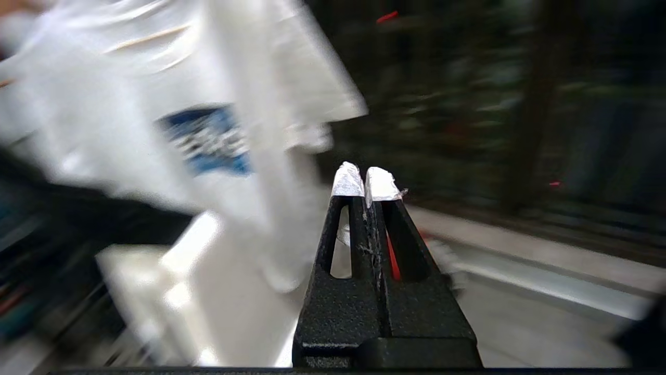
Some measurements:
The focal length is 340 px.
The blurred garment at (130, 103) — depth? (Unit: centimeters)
56.5
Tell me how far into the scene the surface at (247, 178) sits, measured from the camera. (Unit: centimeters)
62.3
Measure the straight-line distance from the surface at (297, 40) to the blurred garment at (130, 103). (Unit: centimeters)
30.7
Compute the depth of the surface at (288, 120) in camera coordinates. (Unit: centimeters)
61.0
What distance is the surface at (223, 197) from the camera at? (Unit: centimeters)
65.2
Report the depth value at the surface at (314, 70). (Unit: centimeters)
54.6
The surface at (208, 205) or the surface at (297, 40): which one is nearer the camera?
surface at (297, 40)
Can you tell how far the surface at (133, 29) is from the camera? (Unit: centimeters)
50.0
